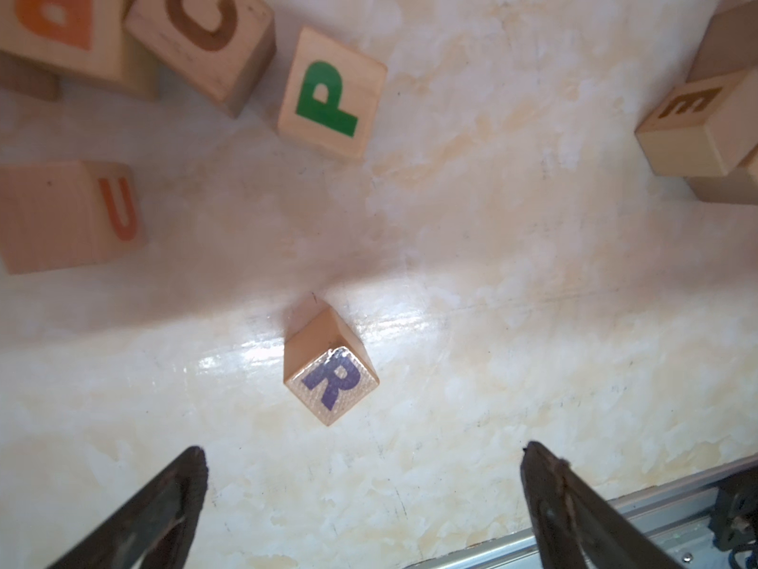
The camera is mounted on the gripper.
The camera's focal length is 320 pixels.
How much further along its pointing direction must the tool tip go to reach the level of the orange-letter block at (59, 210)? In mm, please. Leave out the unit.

30

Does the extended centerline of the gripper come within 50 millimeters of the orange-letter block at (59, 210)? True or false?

False.

